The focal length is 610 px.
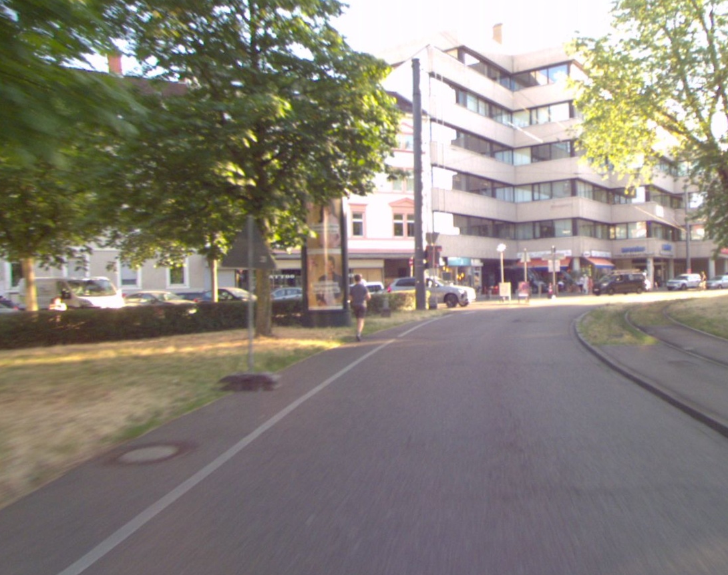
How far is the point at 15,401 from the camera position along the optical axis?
8676 mm

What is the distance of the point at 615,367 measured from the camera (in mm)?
10323

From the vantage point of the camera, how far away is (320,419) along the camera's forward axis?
7.62m

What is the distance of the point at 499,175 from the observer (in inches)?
2329

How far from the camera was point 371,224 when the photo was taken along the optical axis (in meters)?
49.4

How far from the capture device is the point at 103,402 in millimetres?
8757

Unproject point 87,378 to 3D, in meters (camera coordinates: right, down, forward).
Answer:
(-4.18, 1.42, 10.48)

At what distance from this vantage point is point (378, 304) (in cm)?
2521

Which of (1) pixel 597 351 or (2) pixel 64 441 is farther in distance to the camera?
(1) pixel 597 351

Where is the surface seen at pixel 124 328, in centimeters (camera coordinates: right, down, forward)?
(-576, 104, 1653)

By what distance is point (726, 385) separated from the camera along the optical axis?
26.5 ft

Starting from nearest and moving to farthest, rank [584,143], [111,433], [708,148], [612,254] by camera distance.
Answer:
1. [111,433]
2. [708,148]
3. [584,143]
4. [612,254]

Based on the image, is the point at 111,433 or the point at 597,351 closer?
the point at 111,433

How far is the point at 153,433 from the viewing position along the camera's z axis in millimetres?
7333

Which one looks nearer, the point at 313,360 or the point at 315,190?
the point at 313,360

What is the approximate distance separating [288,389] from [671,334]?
10.5 metres

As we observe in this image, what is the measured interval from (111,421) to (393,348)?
7815 mm

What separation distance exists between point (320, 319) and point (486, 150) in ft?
166

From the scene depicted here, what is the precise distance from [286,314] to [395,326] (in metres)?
3.54

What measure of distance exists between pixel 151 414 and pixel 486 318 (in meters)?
17.3

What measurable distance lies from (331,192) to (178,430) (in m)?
10.6

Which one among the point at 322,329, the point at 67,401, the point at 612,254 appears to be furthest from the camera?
the point at 612,254

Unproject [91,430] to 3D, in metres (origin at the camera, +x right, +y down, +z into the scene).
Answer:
(-2.87, 1.56, 7.28)
